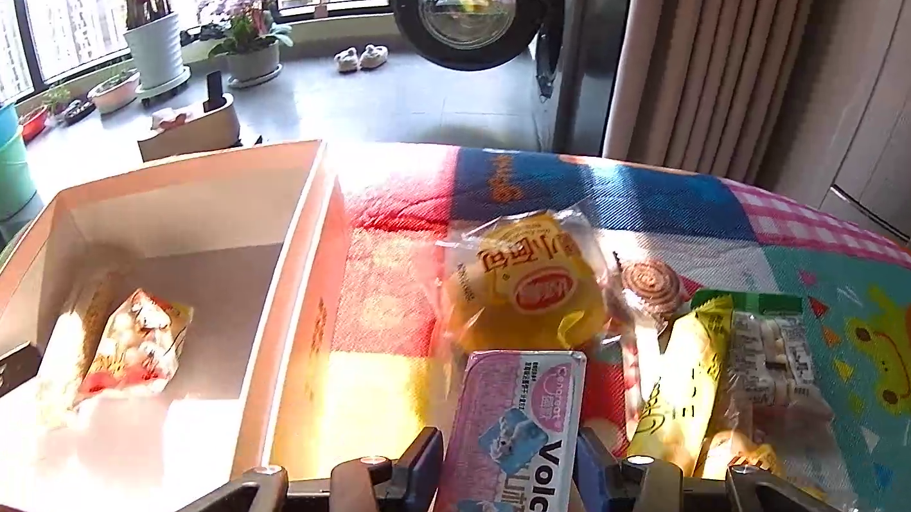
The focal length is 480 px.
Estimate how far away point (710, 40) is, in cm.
56.6
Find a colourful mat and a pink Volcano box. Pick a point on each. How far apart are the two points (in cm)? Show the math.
Colourful mat: pixel (884, 251), depth ≈ 30.6 cm
Pink Volcano box: pixel (521, 457), depth ≈ 12.1 cm
Offset in the image plane ≈ 32.3 cm
Depth offset = 30.6 − 12.1 = 18.5 cm
Total distance = √(offset in the image plane² + depth offset²) = √(32.3² + 18.5²) = 37.2 cm
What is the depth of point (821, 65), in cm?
53.0
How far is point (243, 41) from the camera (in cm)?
163.7
